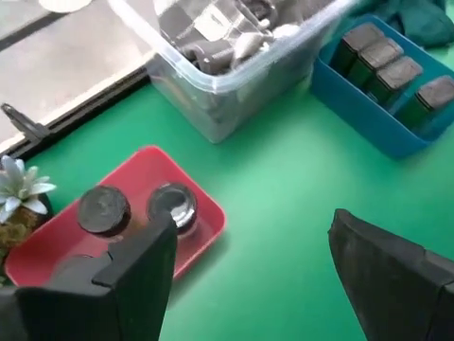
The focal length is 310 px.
Query: the blue tray at x=369, y=118 how wide
Result: approximately 0.184 m
Query: closer one? the blue tray at x=369, y=118 / the red tray at x=61, y=241
Result: the red tray
